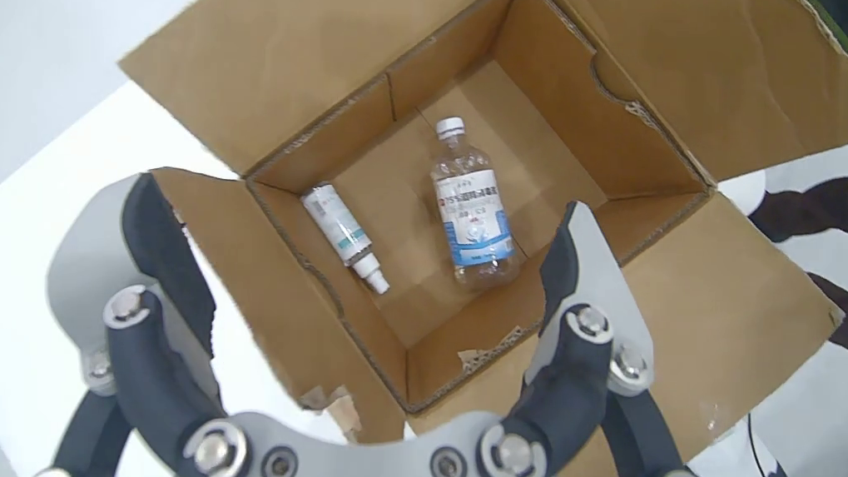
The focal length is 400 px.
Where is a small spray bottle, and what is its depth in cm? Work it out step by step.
Location: (341, 236)
Edges: (313, 189), (385, 292)
Apparent size = sqrt((385 - 313)**2 + (292 - 189)**2) = 126 px
Real size ~ 13.7 cm
Distance from the camera = focal length * real size / apparent size = 400 * 13.7 / 126 = 43.5 cm
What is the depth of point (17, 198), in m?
0.506
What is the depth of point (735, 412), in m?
0.242
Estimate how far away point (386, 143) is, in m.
0.478
